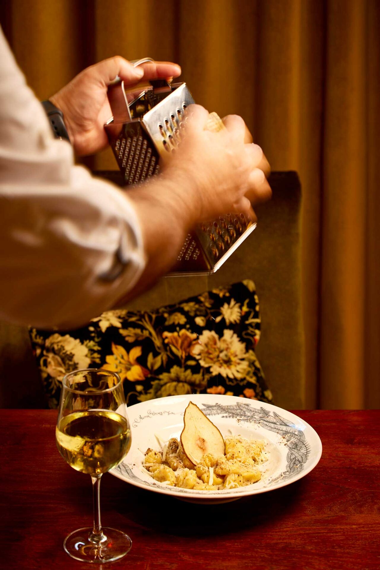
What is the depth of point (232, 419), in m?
1.064
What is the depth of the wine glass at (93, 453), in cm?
76.9
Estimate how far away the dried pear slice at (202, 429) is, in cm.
99.6
